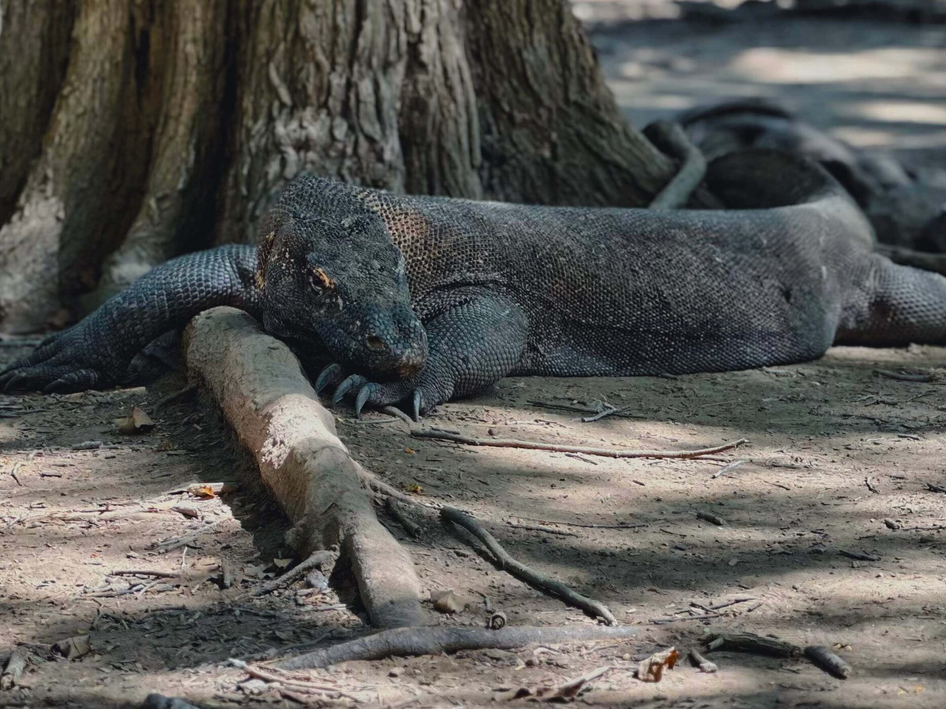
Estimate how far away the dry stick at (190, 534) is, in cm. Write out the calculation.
Edges: (154, 551), (218, 525)
Physical span ~ 13.3 cm
Span in the image = sqrt((218 - 154)**2 + (551 - 525)**2) = 69 px
Focal length ~ 2930 px
Depth = focal length * physical span / span in the image = 2930 * 13.3 / 69 = 564.8 cm
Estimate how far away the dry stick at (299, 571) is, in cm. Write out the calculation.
Edges: (252, 591), (335, 563)
Physical span ~ 15.7 cm
Span in the image = sqrt((335 - 252)**2 + (591 - 563)**2) = 88 px
Depth = focal length * physical span / span in the image = 2930 * 15.7 / 88 = 522.7 cm
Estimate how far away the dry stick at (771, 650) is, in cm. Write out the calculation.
Edges: (703, 637), (850, 667)
Physical span ~ 24.9 cm
Span in the image = sqrt((850 - 703)**2 + (667 - 637)**2) = 150 px
Depth = focal length * physical span / span in the image = 2930 * 24.9 / 150 = 486.4 cm
